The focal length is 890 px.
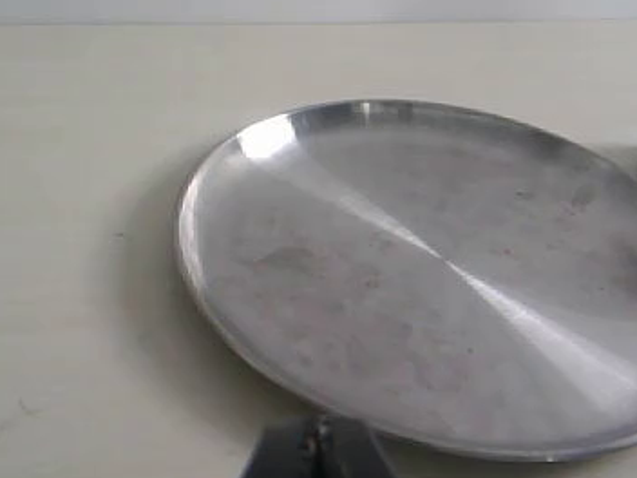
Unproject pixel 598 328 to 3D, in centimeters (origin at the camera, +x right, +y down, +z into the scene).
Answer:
(12.5, 4.0, 40.1)

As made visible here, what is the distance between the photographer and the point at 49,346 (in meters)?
0.357

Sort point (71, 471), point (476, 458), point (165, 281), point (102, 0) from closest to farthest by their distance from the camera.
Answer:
point (71, 471) → point (476, 458) → point (165, 281) → point (102, 0)

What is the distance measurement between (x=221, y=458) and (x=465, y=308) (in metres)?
0.139

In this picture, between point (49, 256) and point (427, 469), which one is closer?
point (427, 469)

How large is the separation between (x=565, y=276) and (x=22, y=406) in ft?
0.833

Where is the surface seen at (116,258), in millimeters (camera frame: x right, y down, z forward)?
(-92, 9, 406)

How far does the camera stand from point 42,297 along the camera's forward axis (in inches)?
14.89

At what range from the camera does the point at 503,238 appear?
45.0 centimetres

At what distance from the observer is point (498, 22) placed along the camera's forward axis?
675 mm

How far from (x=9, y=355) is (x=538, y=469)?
8.21 inches

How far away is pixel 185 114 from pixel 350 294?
17.4 centimetres

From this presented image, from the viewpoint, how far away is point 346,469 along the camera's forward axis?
0.099 metres

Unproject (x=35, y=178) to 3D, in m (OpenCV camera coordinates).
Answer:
(-0.142, -0.030, 0.447)

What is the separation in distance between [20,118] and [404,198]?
8.45 inches

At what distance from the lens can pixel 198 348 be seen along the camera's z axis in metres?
0.365

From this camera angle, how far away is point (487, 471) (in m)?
0.333

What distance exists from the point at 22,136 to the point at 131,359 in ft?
0.586

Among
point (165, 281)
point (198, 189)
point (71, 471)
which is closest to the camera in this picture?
point (71, 471)

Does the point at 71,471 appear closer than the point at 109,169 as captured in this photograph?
Yes

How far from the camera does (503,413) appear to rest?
354mm

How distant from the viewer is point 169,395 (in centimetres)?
34.3

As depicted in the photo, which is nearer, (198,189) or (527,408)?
(527,408)
